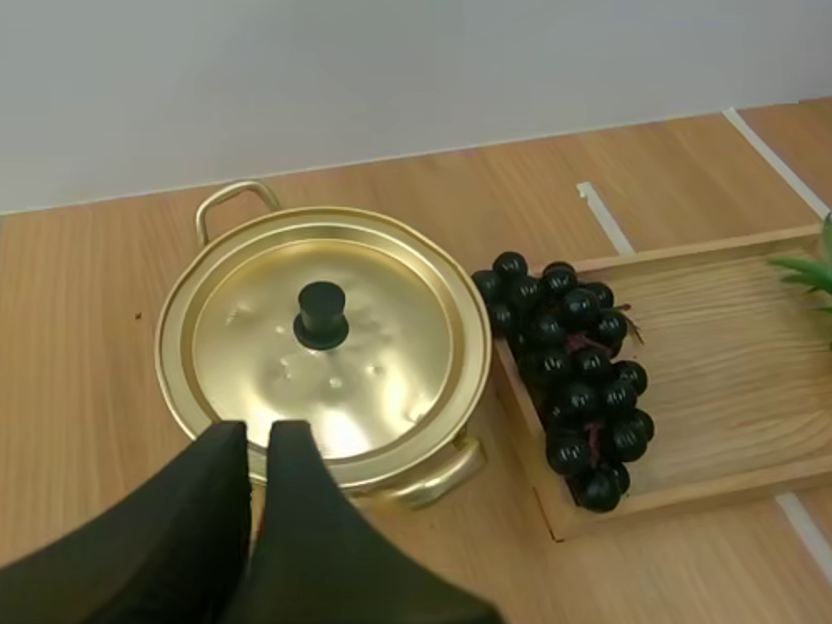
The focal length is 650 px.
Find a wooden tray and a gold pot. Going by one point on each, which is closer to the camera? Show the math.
Wooden tray: pixel (734, 372), depth: about 39.0 cm
Gold pot: pixel (319, 349), depth: about 31.9 cm
Compare the depths: 31.9 < 39.0
Answer: gold pot
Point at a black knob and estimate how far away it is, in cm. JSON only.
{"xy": [322, 312], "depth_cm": 30.7}
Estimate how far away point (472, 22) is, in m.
0.438
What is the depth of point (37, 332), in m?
0.421
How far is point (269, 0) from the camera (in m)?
0.396
